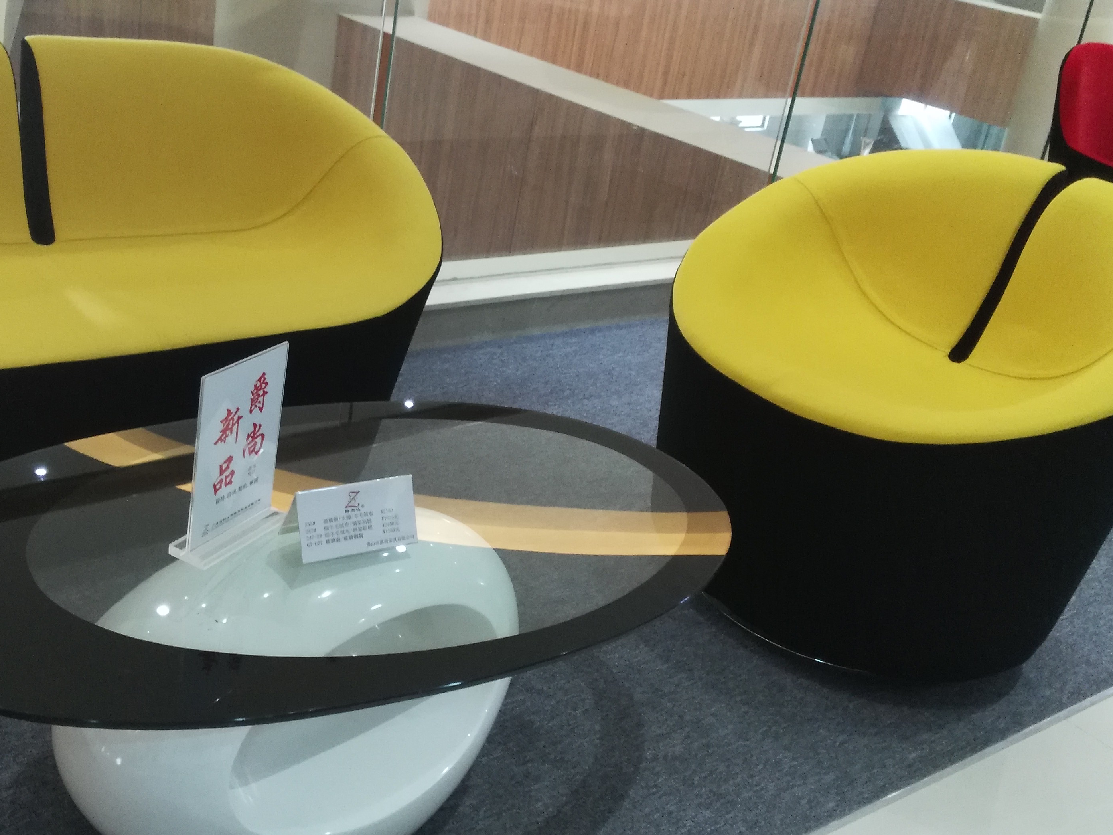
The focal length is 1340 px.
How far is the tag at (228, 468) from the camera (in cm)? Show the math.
Endpoints: (254, 354), (216, 558)
True size: about 22.7 cm
Apparent size = sqrt((254 - 216)^2 + (558 - 354)^2) = 208 px
Distance from the camera = focal length * true size / apparent size = 1340 * 22.7 / 208 = 146.2 cm
